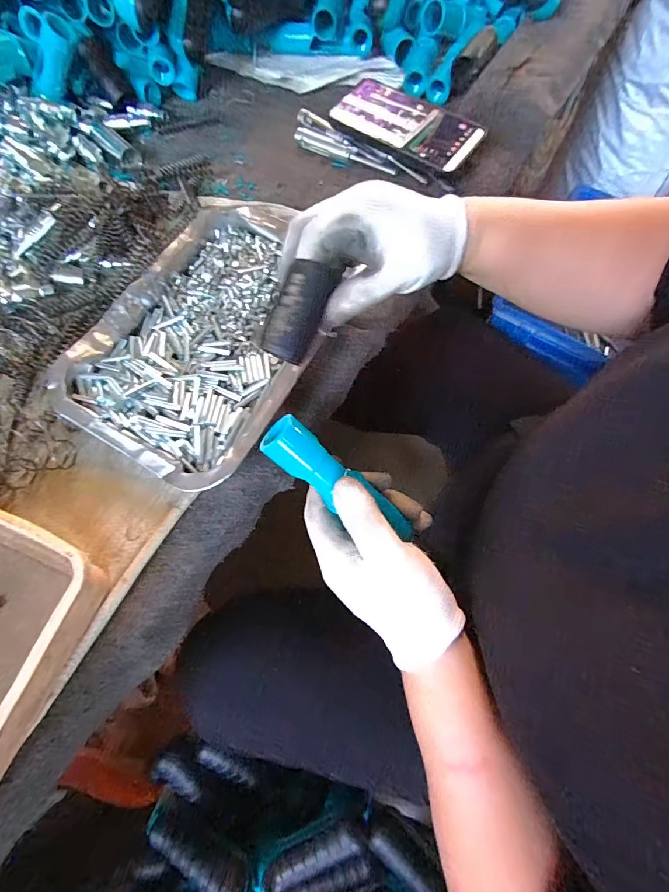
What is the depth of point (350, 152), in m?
0.420
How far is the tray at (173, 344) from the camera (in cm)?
33.2
